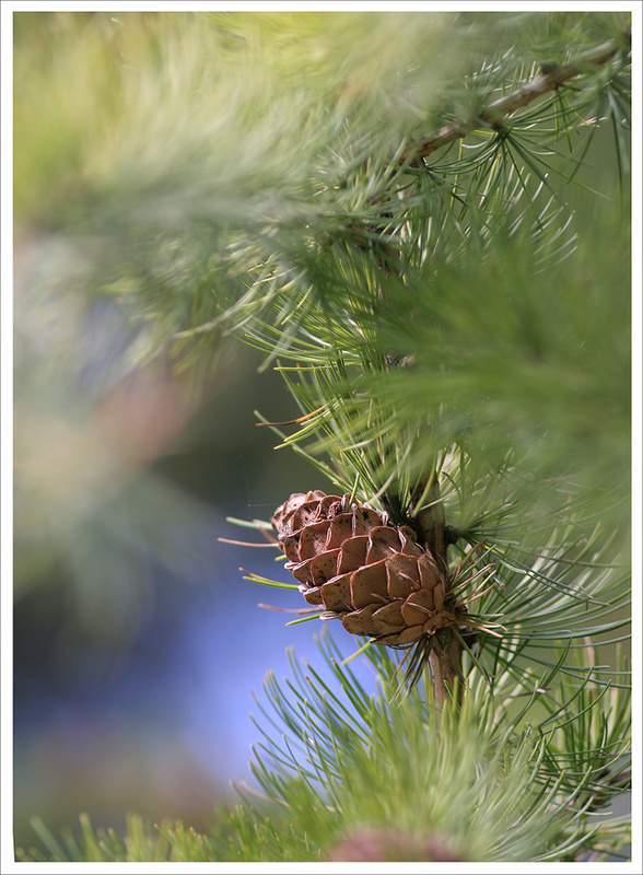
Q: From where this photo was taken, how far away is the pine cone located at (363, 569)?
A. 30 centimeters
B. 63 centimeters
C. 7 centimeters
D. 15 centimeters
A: D.
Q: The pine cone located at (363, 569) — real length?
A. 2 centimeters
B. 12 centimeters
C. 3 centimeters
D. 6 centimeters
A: C.
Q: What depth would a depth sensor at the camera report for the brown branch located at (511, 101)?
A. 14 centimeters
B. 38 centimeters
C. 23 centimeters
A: A.
